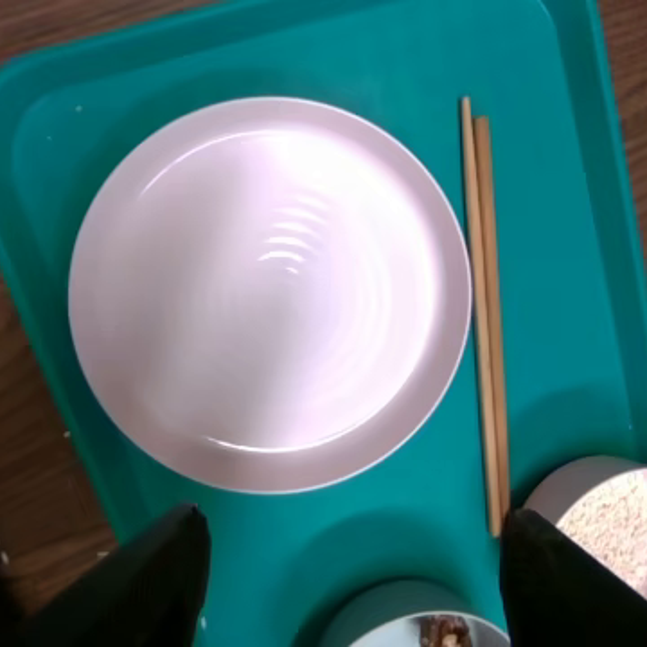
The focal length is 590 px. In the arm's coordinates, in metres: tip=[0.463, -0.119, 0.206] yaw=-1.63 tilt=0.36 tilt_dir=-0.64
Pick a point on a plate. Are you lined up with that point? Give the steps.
Plate: pixel (270, 281)
Going straight down, the gripper lands at: (273, 330)
Offset right in the picture ≈ 0.000 m
Offset up in the picture ≈ 0.024 m
Picture right, in the arm's axes = (cos(yaw), sin(yaw)) = (cos(-1.63), sin(-1.63)) = (-0.059, -0.998)
Picture up, in the arm's axes = (-sin(yaw), cos(yaw)) = (0.998, -0.059)
Move = offset right × picture right + offset up × picture up = 0.000 × (-0.059, -0.998) + 0.024 × (0.998, -0.059) = (0.024, -0.001) m
Target = tip + move = (0.463, -0.119) + (0.024, -0.001) = (0.487, -0.120) m
Length of the move = √(0.024² + (-0.001)²) = 0.024 m
Lined up (within 0.02 m)? 0.024 ≥ 0.02, so no
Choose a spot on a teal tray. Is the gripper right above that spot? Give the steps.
Teal tray: pixel (381, 56)
Going straight down, the gripper lands at: (273, 330)
Offset right in the picture ≈ 0.053 m
Offset up in the picture ≈ 0.133 m
Picture right, in the arm's axes = (cos(yaw), sin(yaw)) = (cos(-1.63), sin(-1.63)) = (-0.059, -0.998)
Picture up, in the arm's axes = (-sin(yaw), cos(yaw)) = (0.998, -0.059)
Move = offset right × picture right + offset up × picture up = 0.053 × (-0.059, -0.998) + 0.133 × (0.998, -0.059) = (0.130, -0.061) m
Target = tip + move = (0.463, -0.119) + (0.130, -0.061) = (0.593, -0.180) m
Length of the move = √(0.130² + (-0.061)²) = 0.144 m
Lined up (within 0.02 m)? 0.144 ≥ 0.02, so no
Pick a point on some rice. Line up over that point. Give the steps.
Rice: pixel (613, 522)
Going straight down, the gripper lands at: (273, 330)
Offset right in the picture ≈ 0.197 m
Offset up in the picture ≈ -0.118 m
Picture right, in the arm's axes = (cos(yaw), sin(yaw)) = (cos(-1.63), sin(-1.63)) = (-0.059, -0.998)
Picture up, in the arm's axes = (-sin(yaw), cos(yaw)) = (0.998, -0.059)
Move = offset right × picture right + offset up × picture up = 0.197 × (-0.059, -0.998) + (-0.118) × (0.998, -0.059) = (-0.129, -0.190) m
Target = tip + move = (0.463, -0.119) + (-0.129, -0.190) = (0.334, -0.309) m
Length of the move = √((-0.129)² + (-0.190)²) = 0.230 m
Lined up already (within 0.02 m)? 0.230 ≥ 0.02, so no
